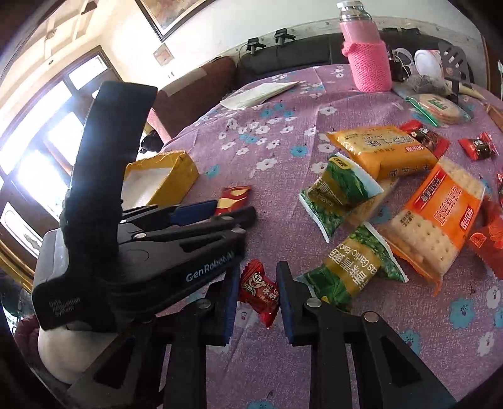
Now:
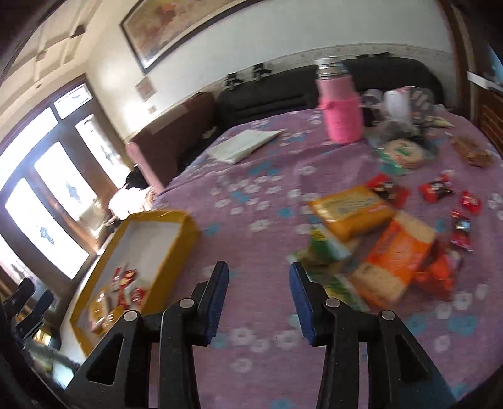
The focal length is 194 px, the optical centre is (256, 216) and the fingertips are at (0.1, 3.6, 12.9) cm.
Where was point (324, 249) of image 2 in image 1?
[349, 179]
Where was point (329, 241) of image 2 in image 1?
[357, 172]
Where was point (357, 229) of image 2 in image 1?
[392, 166]
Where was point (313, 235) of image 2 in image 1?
[334, 161]
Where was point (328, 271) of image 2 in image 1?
[350, 217]
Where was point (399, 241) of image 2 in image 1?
[446, 190]
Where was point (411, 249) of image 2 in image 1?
[462, 203]
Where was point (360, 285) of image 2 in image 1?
[396, 241]
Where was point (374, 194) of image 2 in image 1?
[409, 136]
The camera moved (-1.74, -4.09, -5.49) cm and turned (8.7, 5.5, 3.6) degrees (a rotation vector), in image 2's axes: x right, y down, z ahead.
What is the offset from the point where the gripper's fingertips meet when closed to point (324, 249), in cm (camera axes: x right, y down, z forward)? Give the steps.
Match in image 1: (349, 179)
Lens distortion: too large to triangulate
Estimated depth ≈ 17.7 cm
Right of the camera ≈ 6.5 cm
Down from the camera ≈ 3.1 cm
Offset = (right, down, depth) - fingertips = (6.5, 3.1, 17.7) - (0.1, 3.6, 12.9) = (6.4, -0.5, 4.8) cm
Would the fingertips close on that exact spot? no
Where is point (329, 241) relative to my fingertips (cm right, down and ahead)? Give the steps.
Match in image 1: (357, 172)
Lens distortion: too large to triangulate
Estimated depth ≈ 18.2 cm
Right of the camera ≈ 7.3 cm
Down from the camera ≈ 2.5 cm
Offset = (right, down, depth) - fingertips = (7.3, 2.5, 18.2) - (0.1, 3.6, 12.9) = (7.2, -1.1, 5.3) cm
Would the fingertips close on that exact spot? no
